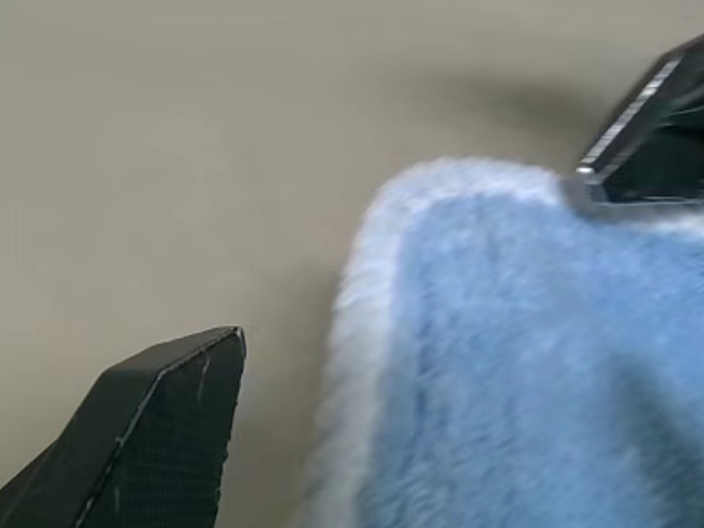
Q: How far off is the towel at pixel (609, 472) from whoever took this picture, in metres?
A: About 0.109 metres.
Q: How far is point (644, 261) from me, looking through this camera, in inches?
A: I'd say 5.7 inches.
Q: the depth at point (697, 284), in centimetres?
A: About 14.2 centimetres.
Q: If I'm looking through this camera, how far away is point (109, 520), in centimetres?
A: 6.3 centimetres or so.
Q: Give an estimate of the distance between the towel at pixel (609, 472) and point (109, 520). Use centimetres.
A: approx 7.8 centimetres
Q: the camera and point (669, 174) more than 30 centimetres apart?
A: no
